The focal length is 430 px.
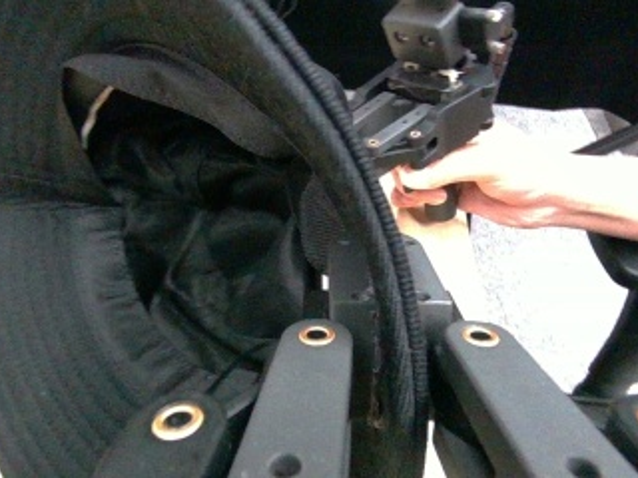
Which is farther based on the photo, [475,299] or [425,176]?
[475,299]

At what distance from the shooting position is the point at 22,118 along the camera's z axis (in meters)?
0.188

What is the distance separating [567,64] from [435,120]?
53.1 cm

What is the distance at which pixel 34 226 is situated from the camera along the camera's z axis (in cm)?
21.8

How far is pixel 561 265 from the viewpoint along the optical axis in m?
1.213

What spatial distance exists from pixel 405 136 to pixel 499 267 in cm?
105.2

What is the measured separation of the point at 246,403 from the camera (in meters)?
0.061

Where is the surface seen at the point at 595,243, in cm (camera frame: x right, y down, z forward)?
(22.5, 0.4, 34.3)

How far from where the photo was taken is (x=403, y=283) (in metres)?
0.072

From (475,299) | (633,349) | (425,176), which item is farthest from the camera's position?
(633,349)

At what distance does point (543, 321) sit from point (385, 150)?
40.52 inches

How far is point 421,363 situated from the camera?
7.4cm

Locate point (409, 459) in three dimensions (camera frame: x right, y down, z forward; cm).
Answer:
(1.7, 4.0, 7.8)

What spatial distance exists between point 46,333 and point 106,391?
3.8 centimetres

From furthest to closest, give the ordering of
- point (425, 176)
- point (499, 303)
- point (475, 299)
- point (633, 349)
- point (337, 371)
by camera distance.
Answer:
point (499, 303)
point (633, 349)
point (475, 299)
point (425, 176)
point (337, 371)

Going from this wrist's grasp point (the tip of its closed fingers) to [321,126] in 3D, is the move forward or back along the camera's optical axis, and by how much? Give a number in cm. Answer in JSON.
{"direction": "back", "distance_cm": 4.6}

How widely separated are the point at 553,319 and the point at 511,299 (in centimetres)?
11.3

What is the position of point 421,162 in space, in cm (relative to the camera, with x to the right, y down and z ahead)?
(6.3, -4.7, 26.1)

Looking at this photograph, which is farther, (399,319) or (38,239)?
(38,239)

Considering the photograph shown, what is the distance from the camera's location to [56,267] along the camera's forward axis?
211 millimetres

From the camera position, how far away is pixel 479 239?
4.105 ft

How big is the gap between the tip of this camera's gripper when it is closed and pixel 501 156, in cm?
20.9

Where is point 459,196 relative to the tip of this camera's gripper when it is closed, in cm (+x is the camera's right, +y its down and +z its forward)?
(9.7, -4.1, 22.2)

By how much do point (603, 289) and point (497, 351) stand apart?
1.350 meters

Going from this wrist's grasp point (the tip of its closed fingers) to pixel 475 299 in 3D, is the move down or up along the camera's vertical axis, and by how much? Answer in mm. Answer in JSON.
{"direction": "down", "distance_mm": 36}

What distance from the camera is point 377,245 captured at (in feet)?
0.234
